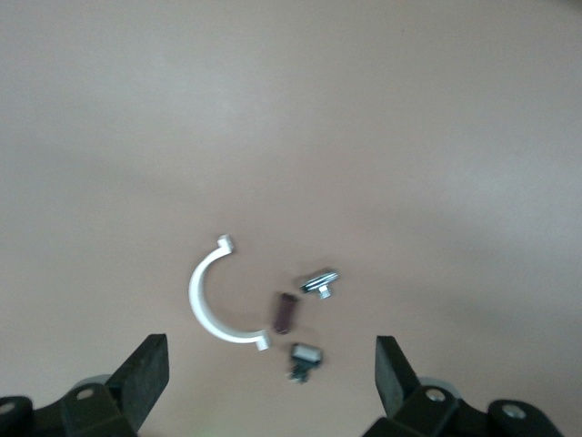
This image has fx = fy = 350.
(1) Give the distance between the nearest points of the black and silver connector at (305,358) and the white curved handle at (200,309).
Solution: About 0.036 m
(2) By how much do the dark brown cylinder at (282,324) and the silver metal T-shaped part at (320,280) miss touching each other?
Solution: About 0.018 m
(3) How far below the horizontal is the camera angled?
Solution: About 79 degrees
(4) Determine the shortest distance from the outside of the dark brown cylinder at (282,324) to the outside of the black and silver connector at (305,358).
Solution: About 0.031 m
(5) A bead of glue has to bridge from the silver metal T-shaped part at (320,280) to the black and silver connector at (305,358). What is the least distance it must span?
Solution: About 0.091 m
